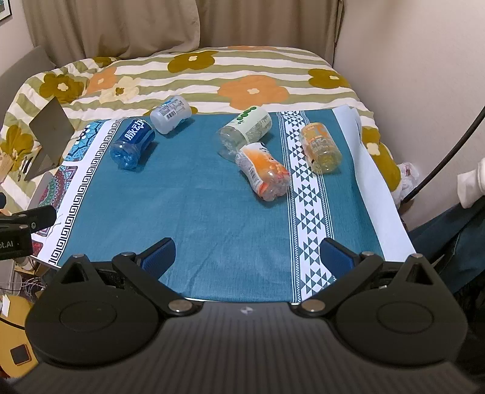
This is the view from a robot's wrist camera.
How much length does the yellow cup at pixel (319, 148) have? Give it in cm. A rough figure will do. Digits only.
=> 10
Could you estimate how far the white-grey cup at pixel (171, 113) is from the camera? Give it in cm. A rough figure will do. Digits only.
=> 43
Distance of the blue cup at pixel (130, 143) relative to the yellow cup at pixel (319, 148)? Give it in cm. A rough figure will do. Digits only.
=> 33
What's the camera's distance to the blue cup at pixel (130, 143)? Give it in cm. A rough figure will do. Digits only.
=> 37
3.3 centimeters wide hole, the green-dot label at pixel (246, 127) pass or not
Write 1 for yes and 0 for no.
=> 0
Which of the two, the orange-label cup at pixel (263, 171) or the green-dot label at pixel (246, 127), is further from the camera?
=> green-dot label
